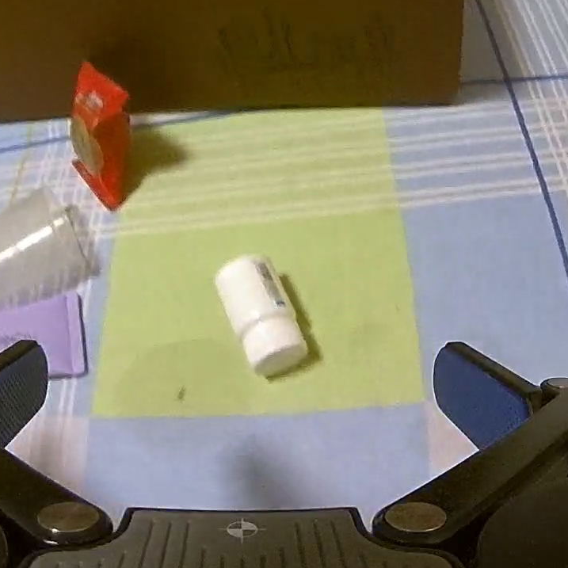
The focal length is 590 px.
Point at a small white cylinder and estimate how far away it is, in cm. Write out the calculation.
Pixel: (257, 305)
Edges: (234, 259), (287, 369)
Apparent size = √((287 - 234)² + (369 - 259)²) = 122 px
Real size ≈ 5.2 cm
Distance from the camera = focal length · real size / apparent size = 590 · 5.2 / 122 = 25.1 cm
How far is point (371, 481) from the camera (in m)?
0.214
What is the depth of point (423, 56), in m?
0.283
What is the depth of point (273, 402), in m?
0.242
